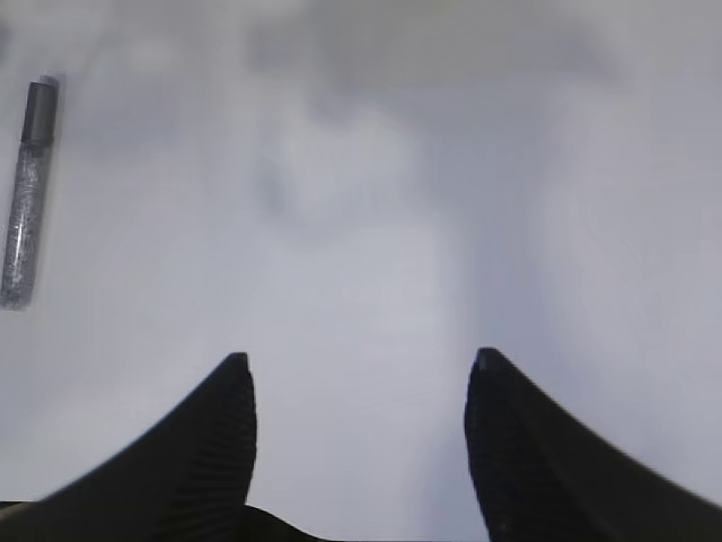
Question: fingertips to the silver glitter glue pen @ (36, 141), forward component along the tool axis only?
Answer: Around 0.202 metres to go.

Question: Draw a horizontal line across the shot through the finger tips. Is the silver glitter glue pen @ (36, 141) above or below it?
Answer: The silver glitter glue pen @ (36, 141) appears above the finger tips in the shot.

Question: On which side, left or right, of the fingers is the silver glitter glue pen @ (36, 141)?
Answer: Left, that's it.

